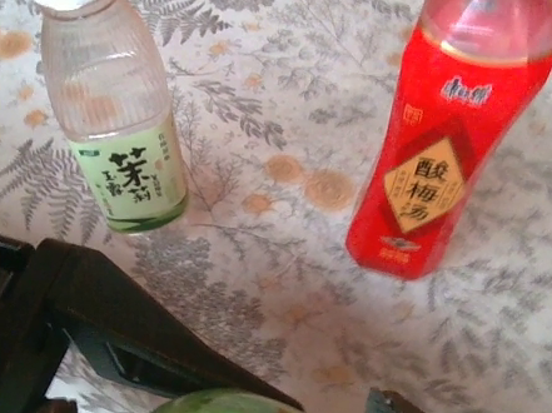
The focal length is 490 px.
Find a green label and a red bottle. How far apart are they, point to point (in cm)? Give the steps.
Green label: at (132, 172), depth ≈ 27.5 cm
Red bottle: at (480, 53), depth ≈ 18.1 cm
Gap across the image ≈ 14.9 cm
Depth gap = 27.5 - 18.1 = 9.4 cm
Distance = √(gap across the image² + depth gap²) = √(14.9² + 9.4²) = 17.6 cm
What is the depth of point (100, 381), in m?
0.308
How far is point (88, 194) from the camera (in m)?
0.386
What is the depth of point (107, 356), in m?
0.155
